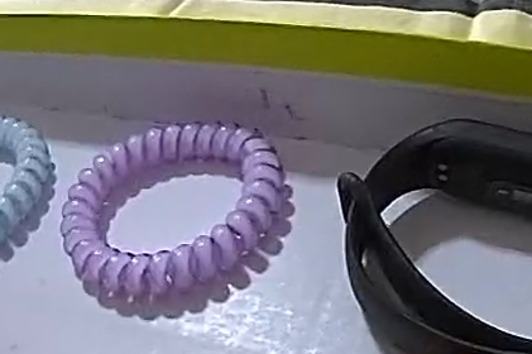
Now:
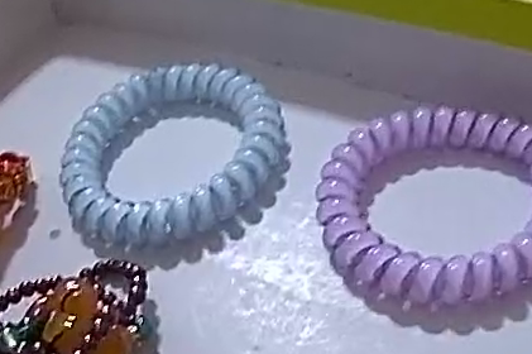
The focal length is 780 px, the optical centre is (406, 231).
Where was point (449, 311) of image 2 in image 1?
[161, 300]
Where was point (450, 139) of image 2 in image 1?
[179, 152]
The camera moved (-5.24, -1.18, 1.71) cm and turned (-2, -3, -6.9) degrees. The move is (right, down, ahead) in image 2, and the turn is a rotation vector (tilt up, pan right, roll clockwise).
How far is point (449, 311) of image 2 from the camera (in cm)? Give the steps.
Match in image 1: (161, 300)
Lens distortion: too large to triangulate
Estimated depth ≈ 14.6 cm
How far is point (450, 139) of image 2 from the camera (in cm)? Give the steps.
Match in image 1: (179, 152)
Lens distortion: too large to triangulate
Estimated depth ≈ 16.8 cm
